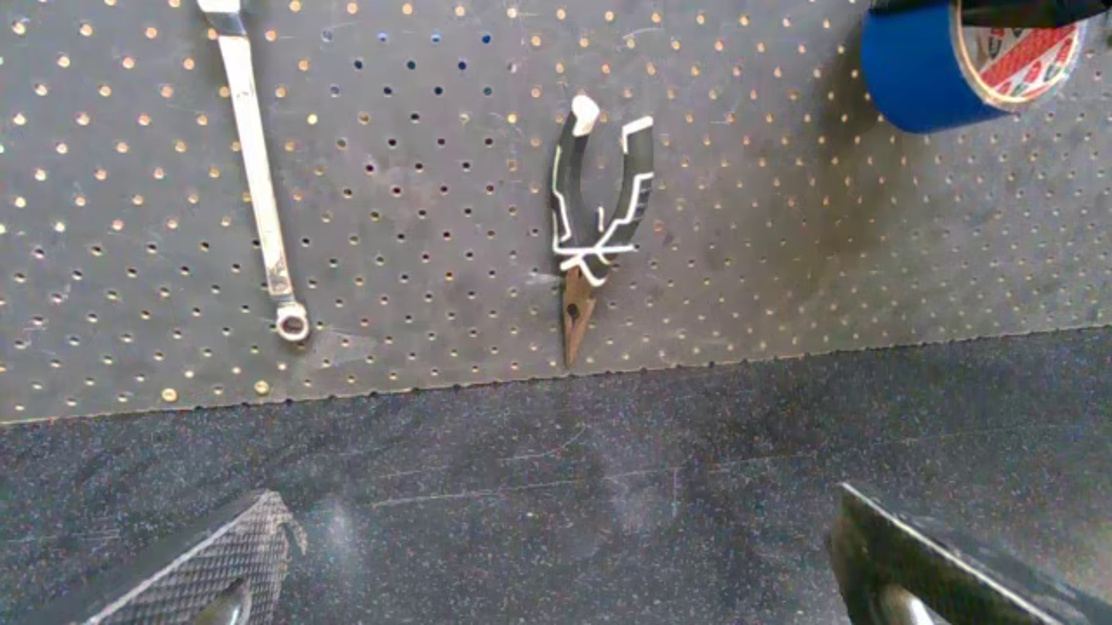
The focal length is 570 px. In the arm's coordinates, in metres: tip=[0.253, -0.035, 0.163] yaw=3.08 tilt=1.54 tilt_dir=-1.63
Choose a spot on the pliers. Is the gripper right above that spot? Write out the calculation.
Pliers: pixel (569, 181)
Spot straight below the gripper: below the picture
Gap right in the picture ≈ -0.001 m
Gap up in the picture ≈ 0.250 m
Picture right, in the arm's axes = (cos(yaw), sin(yaw)) = (cos(3.08), sin(3.08)) = (-0.998, 0.062)
Picture up, in the arm's axes = (-sin(yaw), cos(yaw)) = (-0.062, -0.998)
Move = gap right · picture right + gap up · picture up = -0.001 · (-0.998, 0.062) + 0.250 · (-0.062, -0.998) = (-0.015, -0.250) m
New position = tip + move = (0.253, -0.035) + (-0.015, -0.250) = (0.238, -0.285) m
Distance to move = √((-0.015)² + (-0.250)²) = 0.250 m
Lined up (within 0.02 m)? 0.250 ≥ 0.02, so no
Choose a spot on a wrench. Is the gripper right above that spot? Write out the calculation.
Wrench: pixel (252, 157)
Spot straight below the gripper: below the picture
Gap right in the picture ≈ -0.160 m
Gap up in the picture ≈ 0.207 m
Picture right, in the arm's axes = (cos(yaw), sin(yaw)) = (cos(3.08), sin(3.08)) = (-0.998, 0.062)
Picture up, in the arm's axes = (-sin(yaw), cos(yaw)) = (-0.062, -0.998)
Move = gap right · picture right + gap up · picture up = -0.160 · (-0.998, 0.062) + 0.207 · (-0.062, -0.998) = (0.147, -0.217) m
New position = tip + move = (0.253, -0.035) + (0.147, -0.217) = (0.400, -0.252) m
Distance to move = √(0.147² + (-0.217)²) = 0.262 m
Lined up (within 0.02 m)? 0.262 ≥ 0.02, so no
